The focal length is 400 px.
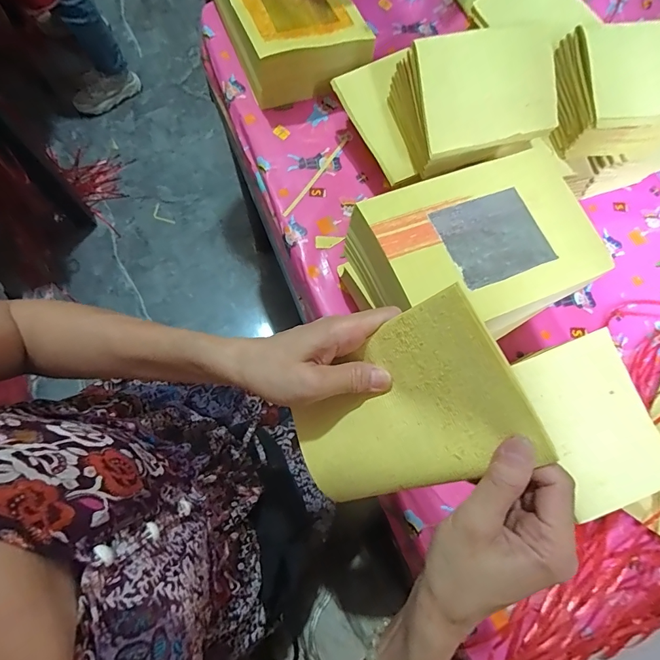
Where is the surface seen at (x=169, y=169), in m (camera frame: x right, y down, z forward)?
(-0.558, -0.556, 1.393)

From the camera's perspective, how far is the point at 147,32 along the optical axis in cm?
152.3

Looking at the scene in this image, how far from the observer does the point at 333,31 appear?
0.525 meters

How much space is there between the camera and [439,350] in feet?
0.832

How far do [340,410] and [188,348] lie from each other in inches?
4.78

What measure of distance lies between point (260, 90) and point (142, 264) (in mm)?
907

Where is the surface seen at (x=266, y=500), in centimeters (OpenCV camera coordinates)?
(-7.5, 20.2, 47.4)

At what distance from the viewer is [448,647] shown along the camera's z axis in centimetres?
23.6

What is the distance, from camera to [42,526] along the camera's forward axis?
20.0 cm

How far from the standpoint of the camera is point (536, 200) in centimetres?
42.3

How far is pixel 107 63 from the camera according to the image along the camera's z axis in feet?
4.340

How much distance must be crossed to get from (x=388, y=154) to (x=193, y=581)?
0.502 meters

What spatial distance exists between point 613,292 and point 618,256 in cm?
5.9

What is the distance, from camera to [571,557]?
217mm

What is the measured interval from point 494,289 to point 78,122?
1.635m

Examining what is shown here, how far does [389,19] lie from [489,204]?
17.59 inches

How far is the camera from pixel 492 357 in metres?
0.236

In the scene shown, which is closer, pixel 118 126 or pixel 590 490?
pixel 590 490

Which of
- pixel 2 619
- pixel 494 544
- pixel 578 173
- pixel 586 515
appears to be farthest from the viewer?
pixel 578 173

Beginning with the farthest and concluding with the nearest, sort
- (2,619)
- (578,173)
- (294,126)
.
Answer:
(294,126), (578,173), (2,619)

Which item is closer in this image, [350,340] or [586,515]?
[350,340]

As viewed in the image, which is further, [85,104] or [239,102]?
[85,104]

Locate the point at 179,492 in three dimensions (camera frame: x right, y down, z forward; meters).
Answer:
(-0.123, 0.133, 0.328)
